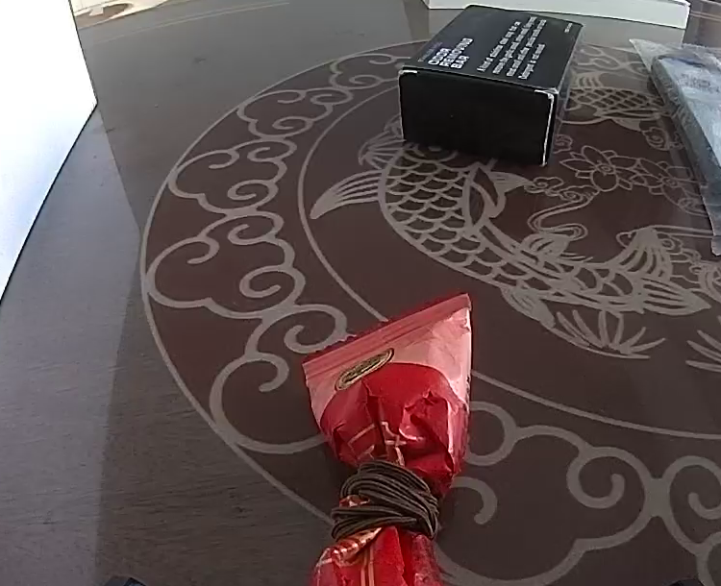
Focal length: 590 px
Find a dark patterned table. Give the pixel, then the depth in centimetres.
(225, 250), 18.5 cm
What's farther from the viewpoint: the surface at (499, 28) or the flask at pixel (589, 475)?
not in frame
